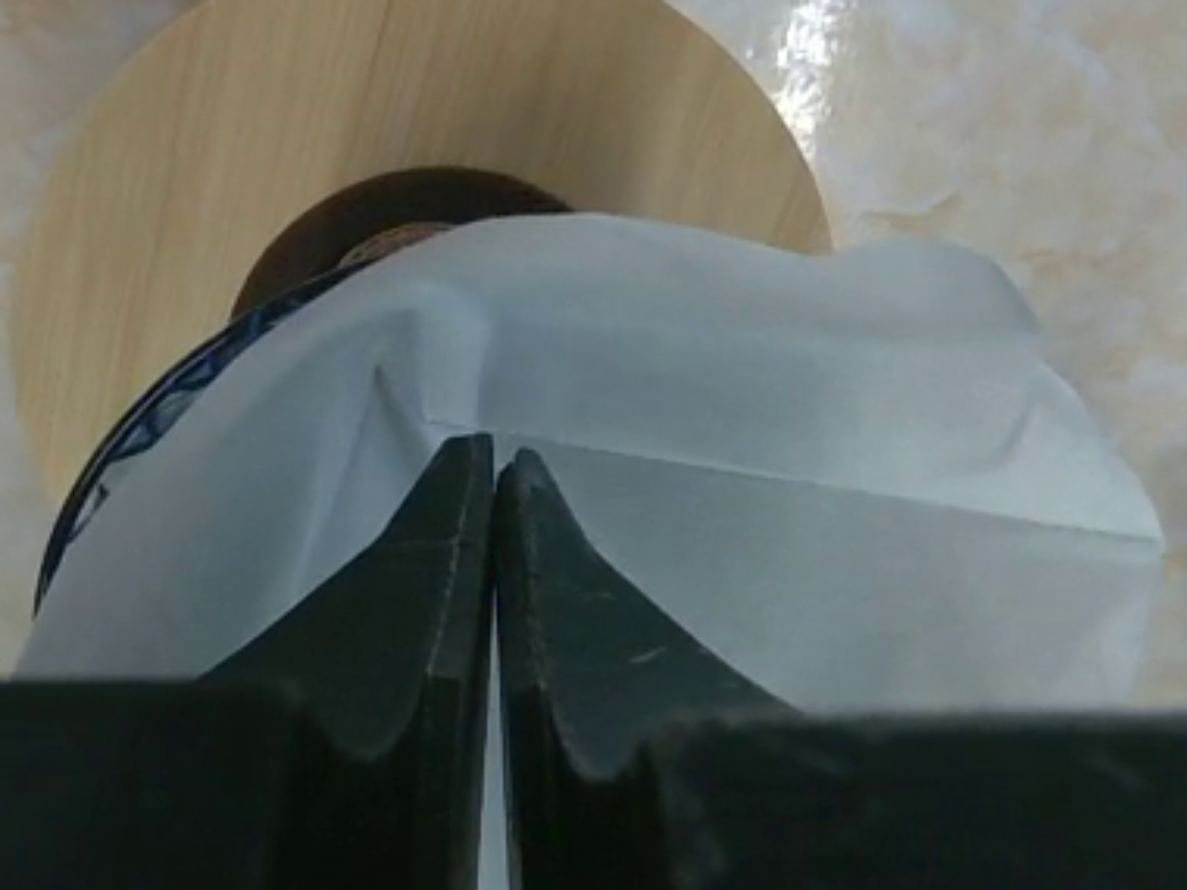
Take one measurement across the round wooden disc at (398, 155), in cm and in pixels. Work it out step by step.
Physical span ~ 10.0 cm
Endpoints: (16, 279), (724, 51)
Span in pixels = sqrt((724 - 16)**2 + (279 - 51)**2) = 744 px
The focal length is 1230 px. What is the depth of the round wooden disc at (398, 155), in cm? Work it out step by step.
Depth = focal length * physical span / span in pixels = 1230 * 10.0 / 744 = 16.5 cm
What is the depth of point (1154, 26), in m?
0.32
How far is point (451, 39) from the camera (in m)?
0.16
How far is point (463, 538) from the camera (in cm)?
11.1
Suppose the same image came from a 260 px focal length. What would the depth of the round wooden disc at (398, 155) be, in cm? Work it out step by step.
Depth = focal length * physical span / span in pixels = 260 * 10.0 / 744 = 3.5 cm
